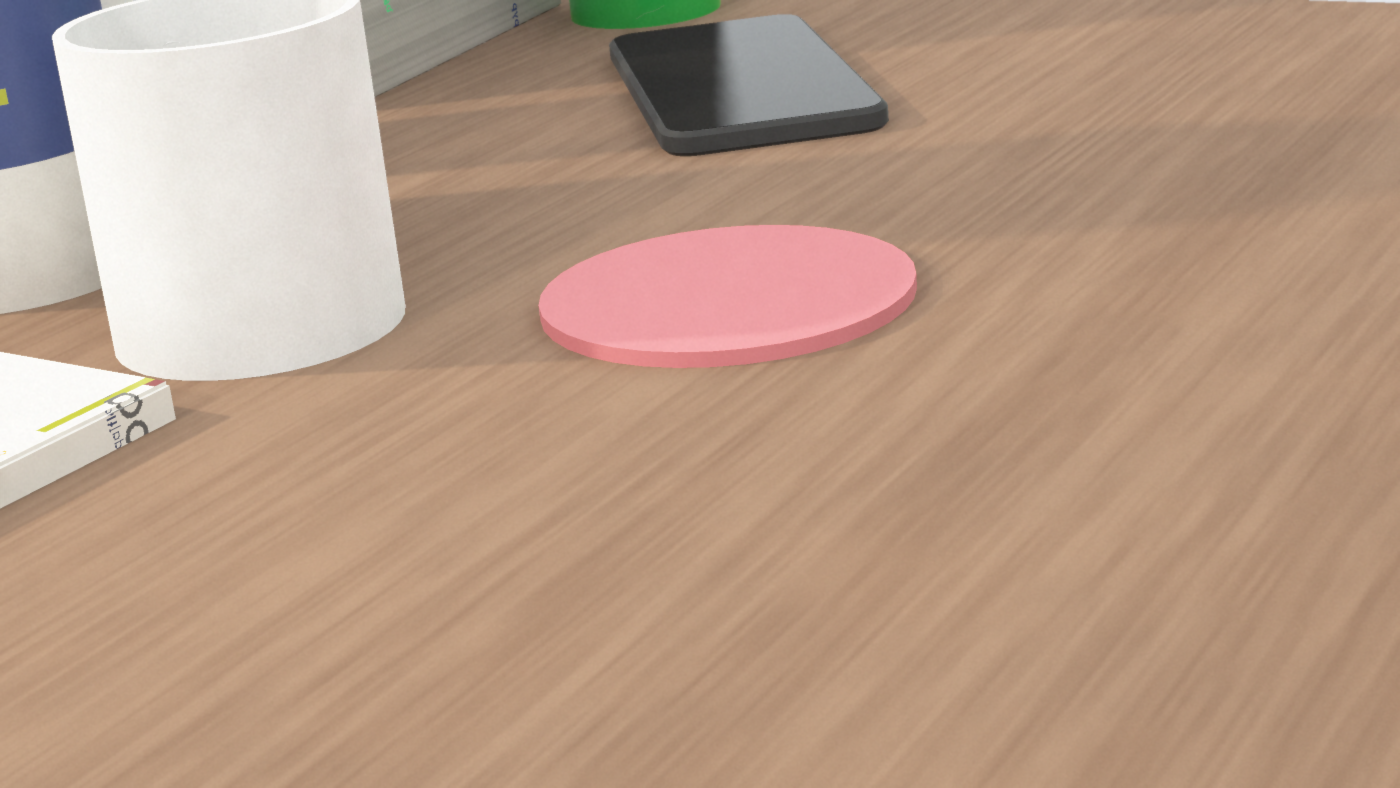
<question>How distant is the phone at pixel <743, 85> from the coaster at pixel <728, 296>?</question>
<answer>7.9 inches</answer>
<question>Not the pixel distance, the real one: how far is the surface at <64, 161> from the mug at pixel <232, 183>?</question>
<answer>4.0 inches</answer>
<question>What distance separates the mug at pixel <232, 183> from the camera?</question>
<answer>21.6 inches</answer>
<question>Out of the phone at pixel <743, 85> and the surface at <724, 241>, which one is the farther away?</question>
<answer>the phone at pixel <743, 85></answer>
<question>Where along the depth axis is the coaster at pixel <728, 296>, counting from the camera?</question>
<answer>22.7 inches</answer>
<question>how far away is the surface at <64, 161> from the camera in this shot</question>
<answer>24.7 inches</answer>
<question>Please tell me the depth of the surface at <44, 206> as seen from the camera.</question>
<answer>24.7 inches</answer>
